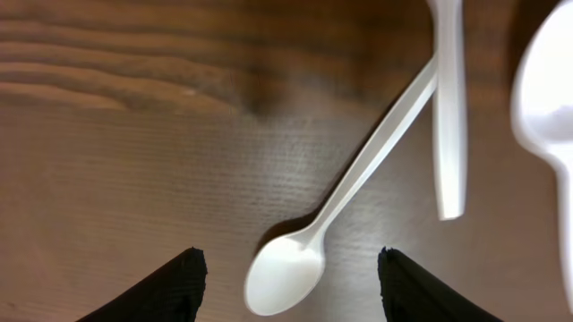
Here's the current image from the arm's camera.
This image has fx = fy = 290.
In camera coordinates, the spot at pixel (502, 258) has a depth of 15 centimeters.
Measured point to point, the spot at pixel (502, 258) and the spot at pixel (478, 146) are 7 centimeters apart.
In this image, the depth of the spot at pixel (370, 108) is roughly 13 centimeters.
